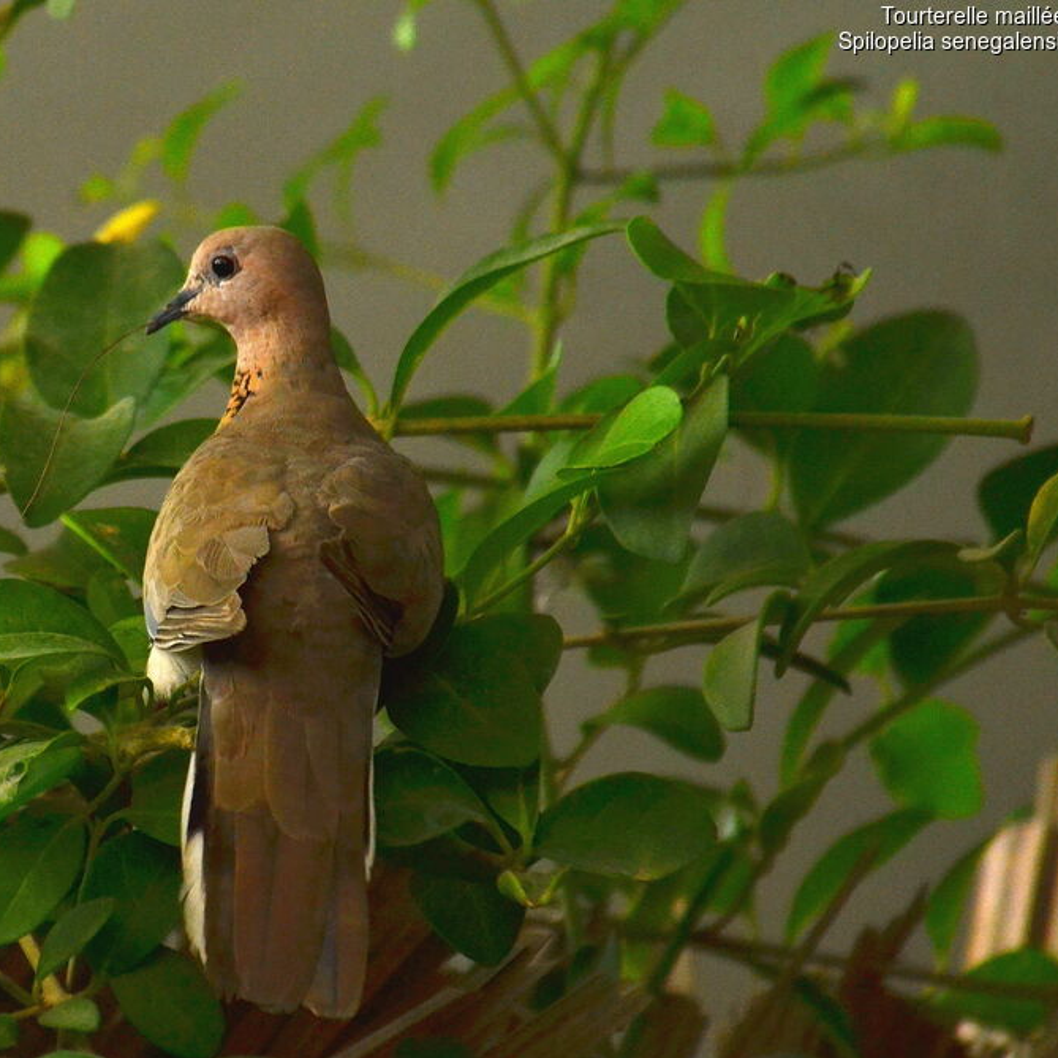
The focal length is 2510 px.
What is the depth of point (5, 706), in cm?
72.4
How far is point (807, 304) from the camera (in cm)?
74.5
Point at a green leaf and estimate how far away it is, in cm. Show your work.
Position in the image: (475, 290)
Edge pixels: (391, 385), (617, 222)
Apparent size = sqrt((617 - 391)^2 + (385 - 222)^2) = 279 px
Real size ≈ 8.5 cm
Depth = focal length * real size / apparent size = 2510 * 8.5 / 279 = 76.5 cm
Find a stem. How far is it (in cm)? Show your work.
Position in the image: (736, 421)
Edge pixels: (396, 426), (1027, 421)
Apparent size = sqrt((1027 - 396)^2 + (426 - 421)^2) = 631 px
Real size ≈ 19.8 cm
Depth = focal length * real size / apparent size = 2510 * 19.8 / 631 = 78.8 cm
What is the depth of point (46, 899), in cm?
68.4
